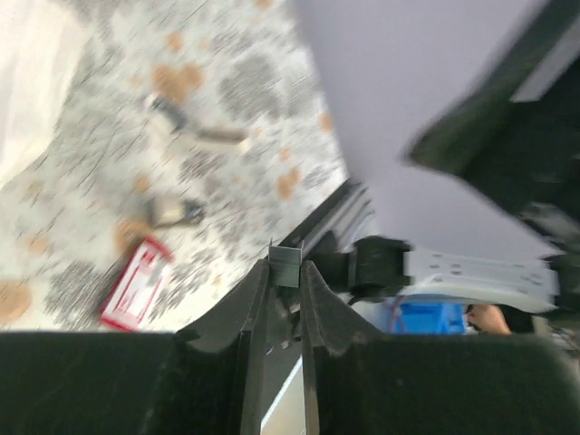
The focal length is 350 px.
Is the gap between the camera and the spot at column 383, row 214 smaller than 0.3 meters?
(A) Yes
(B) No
B
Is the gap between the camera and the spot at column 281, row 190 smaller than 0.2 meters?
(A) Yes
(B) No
B
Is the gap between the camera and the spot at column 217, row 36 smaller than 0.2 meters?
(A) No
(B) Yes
A
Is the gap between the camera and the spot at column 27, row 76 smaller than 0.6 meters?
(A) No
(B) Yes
B
